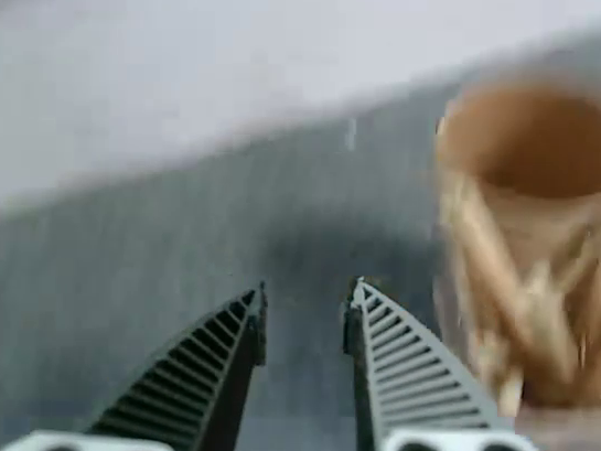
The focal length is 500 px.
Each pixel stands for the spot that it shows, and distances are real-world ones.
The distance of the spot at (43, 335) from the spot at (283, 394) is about 208 mm.
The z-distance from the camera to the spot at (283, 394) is 329 mm.
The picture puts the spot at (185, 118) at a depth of 487 mm.
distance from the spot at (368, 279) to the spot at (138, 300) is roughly 184 mm
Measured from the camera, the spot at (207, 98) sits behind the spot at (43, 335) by 79 mm.
